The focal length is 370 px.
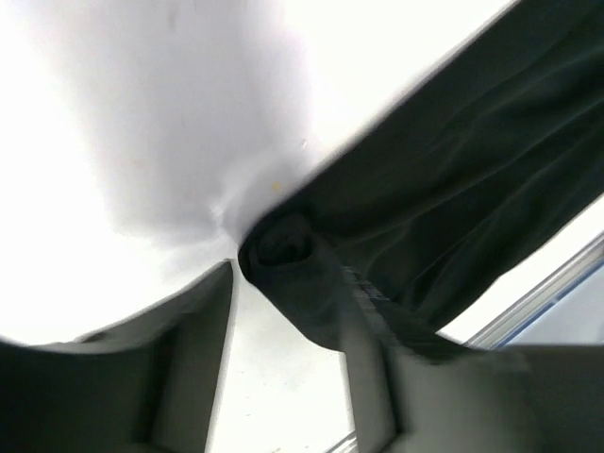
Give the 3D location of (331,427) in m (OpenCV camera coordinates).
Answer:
(0.030, 0.191, 0.354)

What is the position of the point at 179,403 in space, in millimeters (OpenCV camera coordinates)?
(-28, 40, 84)

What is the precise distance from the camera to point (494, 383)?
0.035 meters

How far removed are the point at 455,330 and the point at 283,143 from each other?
0.939 ft

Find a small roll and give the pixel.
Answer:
(279,246)

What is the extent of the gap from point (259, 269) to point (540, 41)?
0.175 metres

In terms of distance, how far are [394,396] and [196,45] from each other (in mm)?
113

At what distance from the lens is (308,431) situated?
334 mm

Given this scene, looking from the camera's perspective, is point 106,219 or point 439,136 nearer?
point 106,219

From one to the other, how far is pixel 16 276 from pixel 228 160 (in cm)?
8.7

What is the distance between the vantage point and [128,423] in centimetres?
6.5

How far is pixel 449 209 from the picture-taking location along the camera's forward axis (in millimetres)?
222

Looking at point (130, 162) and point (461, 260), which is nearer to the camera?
point (130, 162)

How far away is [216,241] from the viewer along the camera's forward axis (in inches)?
6.46

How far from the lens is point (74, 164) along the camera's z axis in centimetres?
11.9

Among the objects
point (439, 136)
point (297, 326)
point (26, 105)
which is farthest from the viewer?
point (297, 326)

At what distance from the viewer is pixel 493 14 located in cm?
16.1

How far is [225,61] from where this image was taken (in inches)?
4.82
